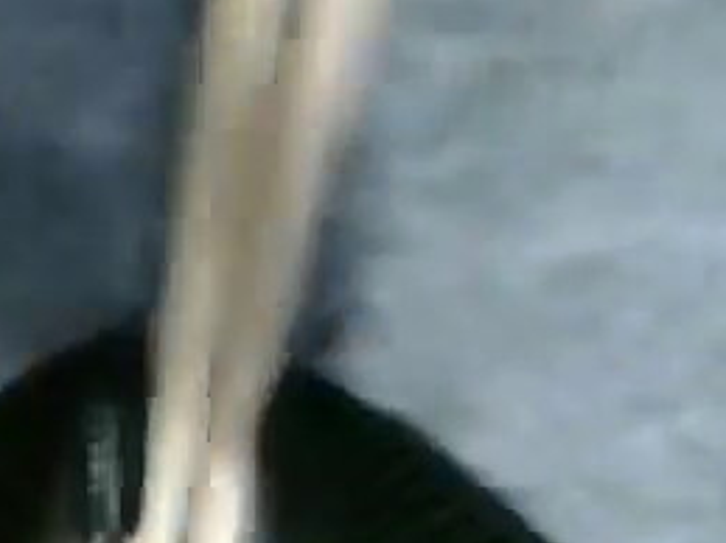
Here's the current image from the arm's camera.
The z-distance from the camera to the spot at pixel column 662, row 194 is 11.3 centimetres.
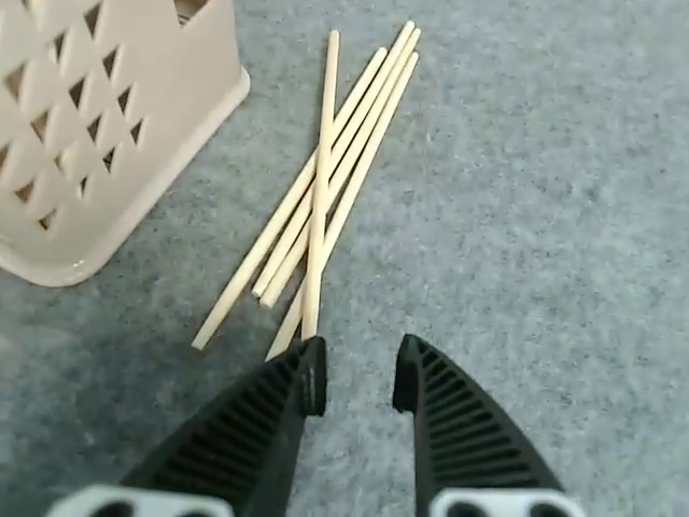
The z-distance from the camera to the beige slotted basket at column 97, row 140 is 16.6 centimetres.
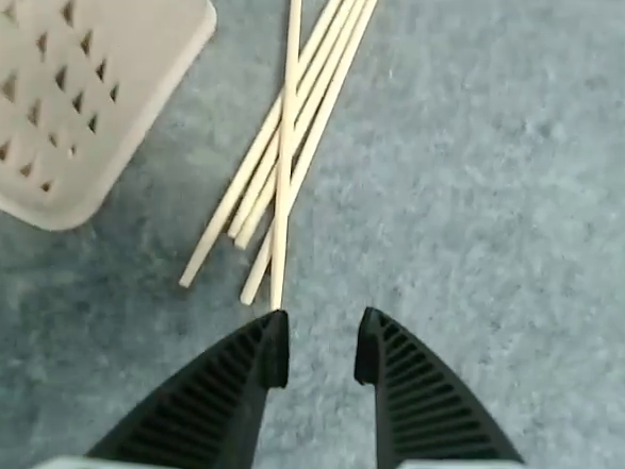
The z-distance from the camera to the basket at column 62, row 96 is 16.9 centimetres.
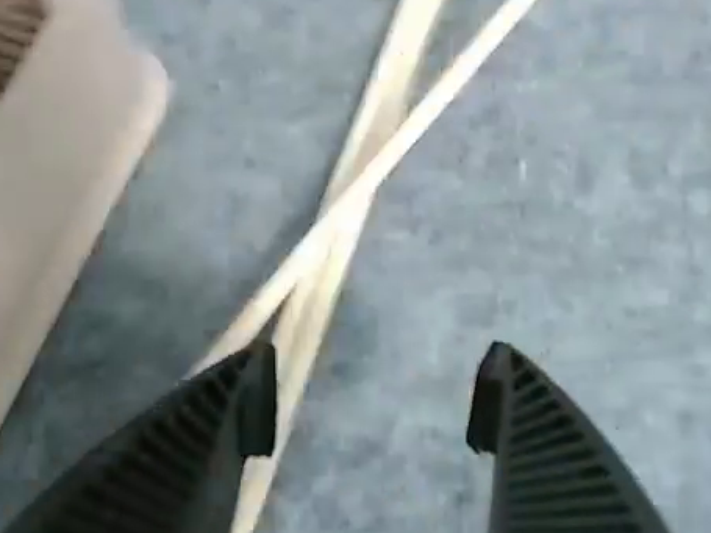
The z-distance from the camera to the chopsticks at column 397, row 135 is 18.2 centimetres.
